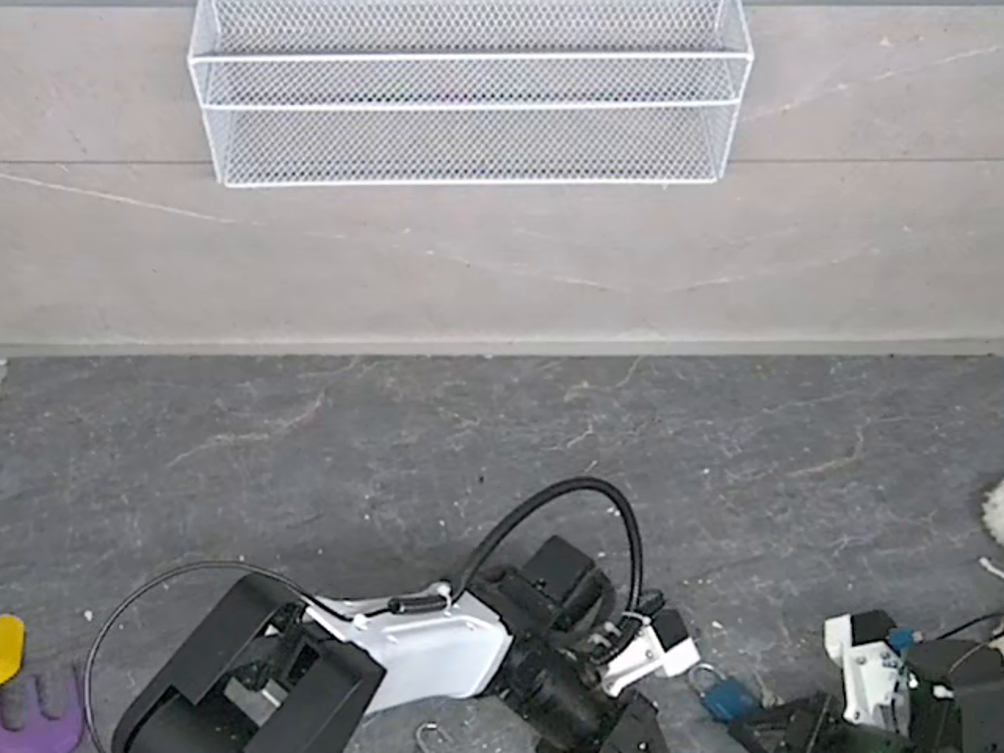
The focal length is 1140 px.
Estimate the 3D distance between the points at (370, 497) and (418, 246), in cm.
26.7
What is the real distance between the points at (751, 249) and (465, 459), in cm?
36.5
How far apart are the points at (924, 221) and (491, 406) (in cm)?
47.6
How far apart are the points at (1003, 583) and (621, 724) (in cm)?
44.6
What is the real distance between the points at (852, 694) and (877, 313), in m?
0.554
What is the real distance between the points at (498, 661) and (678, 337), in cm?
62.3
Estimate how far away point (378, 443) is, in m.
1.157
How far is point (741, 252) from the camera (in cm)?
117.9
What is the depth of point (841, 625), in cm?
87.3
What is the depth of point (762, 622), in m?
1.020
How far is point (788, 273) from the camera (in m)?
1.197
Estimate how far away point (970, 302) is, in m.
1.242
